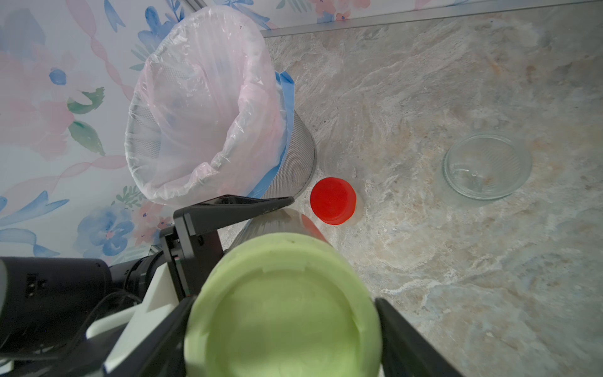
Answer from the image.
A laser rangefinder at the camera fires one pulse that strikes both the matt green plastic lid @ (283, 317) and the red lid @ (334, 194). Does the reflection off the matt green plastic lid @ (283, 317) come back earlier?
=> yes
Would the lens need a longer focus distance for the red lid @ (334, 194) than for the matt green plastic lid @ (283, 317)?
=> yes
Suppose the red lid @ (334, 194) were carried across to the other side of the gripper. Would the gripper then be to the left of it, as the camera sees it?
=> no
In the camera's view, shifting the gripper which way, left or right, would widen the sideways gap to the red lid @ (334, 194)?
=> left
